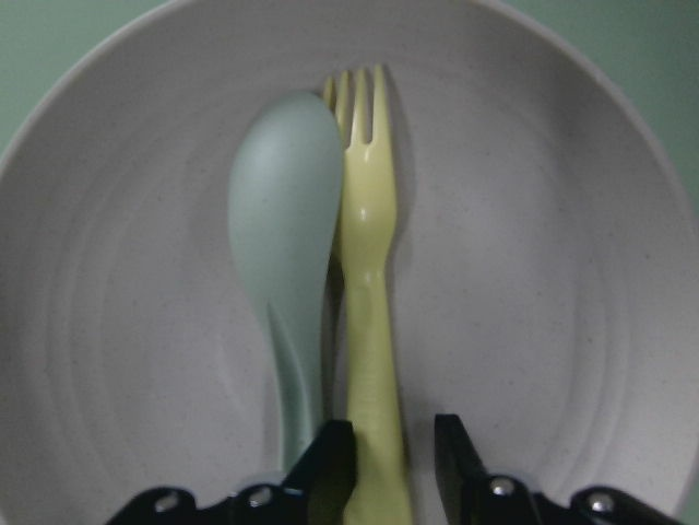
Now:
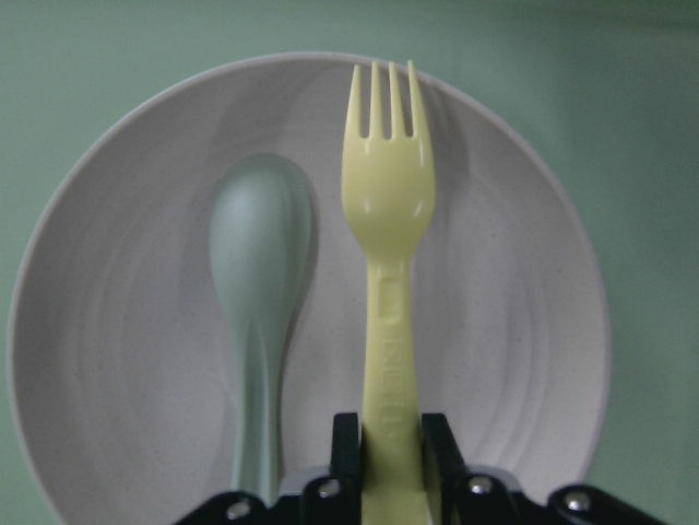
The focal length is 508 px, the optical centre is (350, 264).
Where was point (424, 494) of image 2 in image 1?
out of view
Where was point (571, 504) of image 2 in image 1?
on the gripper
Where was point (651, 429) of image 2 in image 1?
out of view
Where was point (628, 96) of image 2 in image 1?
out of view
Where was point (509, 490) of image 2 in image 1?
on the gripper
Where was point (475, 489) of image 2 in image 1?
on the gripper
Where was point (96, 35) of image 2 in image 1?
out of view
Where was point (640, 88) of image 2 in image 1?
out of view
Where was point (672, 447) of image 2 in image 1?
out of view
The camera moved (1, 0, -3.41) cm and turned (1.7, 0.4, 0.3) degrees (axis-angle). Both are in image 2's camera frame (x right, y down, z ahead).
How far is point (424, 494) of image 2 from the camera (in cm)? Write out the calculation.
Same point in image 1: out of view, so can't triangulate
Depth ≈ 14.2 cm
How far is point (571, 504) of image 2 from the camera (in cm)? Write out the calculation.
Same point in image 1: it moves with the camera, so can't triangulate
Depth ≈ 10.5 cm
